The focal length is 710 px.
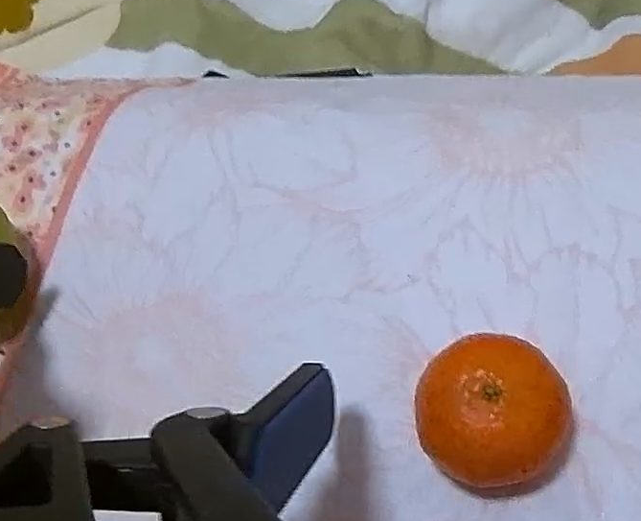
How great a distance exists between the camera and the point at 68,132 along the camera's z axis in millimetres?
261

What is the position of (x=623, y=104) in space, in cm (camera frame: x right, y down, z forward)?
(10.3, -5.4, 22.5)

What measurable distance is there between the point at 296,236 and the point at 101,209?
2.86 inches

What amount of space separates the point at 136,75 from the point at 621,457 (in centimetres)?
48.7

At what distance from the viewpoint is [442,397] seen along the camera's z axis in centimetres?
15.6

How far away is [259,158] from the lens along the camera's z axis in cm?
23.5

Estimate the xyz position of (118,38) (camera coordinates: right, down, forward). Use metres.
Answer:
(-0.182, -0.184, 0.583)

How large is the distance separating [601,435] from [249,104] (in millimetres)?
163

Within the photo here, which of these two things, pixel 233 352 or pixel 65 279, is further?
pixel 65 279

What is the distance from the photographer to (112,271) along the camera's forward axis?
224 mm

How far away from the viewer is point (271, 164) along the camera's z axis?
0.233 metres

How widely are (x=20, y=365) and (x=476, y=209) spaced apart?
0.152 meters

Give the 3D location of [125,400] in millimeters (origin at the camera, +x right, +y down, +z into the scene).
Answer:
(-58, 40, 200)

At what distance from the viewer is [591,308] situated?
0.607ft

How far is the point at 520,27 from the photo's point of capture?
1.550ft

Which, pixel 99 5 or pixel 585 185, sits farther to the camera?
pixel 99 5

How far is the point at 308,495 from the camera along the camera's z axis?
176 mm

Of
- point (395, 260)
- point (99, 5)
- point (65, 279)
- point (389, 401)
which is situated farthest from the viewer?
point (99, 5)

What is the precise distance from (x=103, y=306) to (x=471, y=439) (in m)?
0.123

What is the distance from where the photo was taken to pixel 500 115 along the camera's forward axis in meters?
0.227

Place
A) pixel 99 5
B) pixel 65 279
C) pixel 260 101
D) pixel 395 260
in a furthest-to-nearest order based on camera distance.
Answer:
1. pixel 99 5
2. pixel 260 101
3. pixel 65 279
4. pixel 395 260

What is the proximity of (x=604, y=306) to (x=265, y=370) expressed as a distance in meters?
0.095

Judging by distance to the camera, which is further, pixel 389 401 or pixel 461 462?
pixel 389 401
